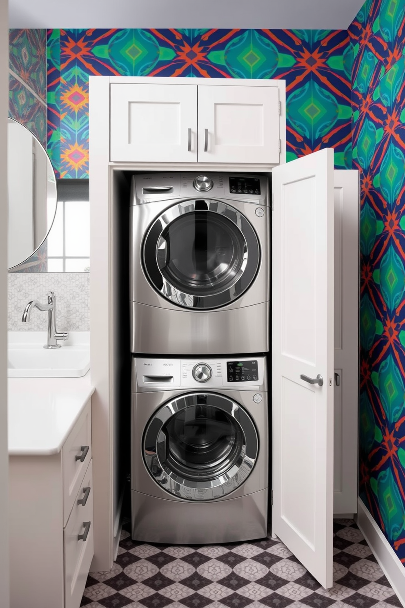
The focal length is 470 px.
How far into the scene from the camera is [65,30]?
270 cm

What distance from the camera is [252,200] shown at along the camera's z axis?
2.18m

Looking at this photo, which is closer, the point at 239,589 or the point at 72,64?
the point at 239,589

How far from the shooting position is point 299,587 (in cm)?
194

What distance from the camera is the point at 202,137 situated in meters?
2.04

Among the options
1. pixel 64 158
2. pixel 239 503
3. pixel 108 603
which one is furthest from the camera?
pixel 64 158

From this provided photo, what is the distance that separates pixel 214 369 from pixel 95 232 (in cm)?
82

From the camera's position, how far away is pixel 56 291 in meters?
2.64

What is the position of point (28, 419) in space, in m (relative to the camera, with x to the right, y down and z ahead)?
(-0.58, 0.38, 1.56)

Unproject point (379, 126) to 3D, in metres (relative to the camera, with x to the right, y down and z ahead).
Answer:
(0.85, -0.85, 2.25)

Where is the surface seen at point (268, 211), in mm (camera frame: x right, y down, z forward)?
(309, -435, 2195)

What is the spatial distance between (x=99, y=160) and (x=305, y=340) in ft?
3.80

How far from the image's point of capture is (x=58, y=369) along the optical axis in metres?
2.25

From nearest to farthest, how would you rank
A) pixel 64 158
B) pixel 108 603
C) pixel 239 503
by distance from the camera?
1. pixel 108 603
2. pixel 239 503
3. pixel 64 158

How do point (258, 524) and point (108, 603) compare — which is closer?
point (108, 603)

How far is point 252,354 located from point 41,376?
3.19 ft

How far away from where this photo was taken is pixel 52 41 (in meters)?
2.70

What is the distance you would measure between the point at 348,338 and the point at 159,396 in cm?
99

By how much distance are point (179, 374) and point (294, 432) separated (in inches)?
22.7

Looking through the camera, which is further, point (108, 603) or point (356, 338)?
point (356, 338)

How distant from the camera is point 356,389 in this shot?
238 centimetres

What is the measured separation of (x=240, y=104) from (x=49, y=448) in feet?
5.19

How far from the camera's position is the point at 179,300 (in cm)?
216
